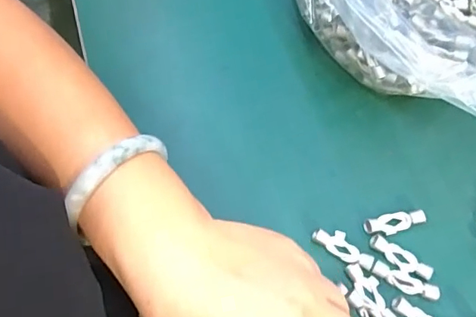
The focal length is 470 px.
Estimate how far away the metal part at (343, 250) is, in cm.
28.5
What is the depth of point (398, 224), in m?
0.291
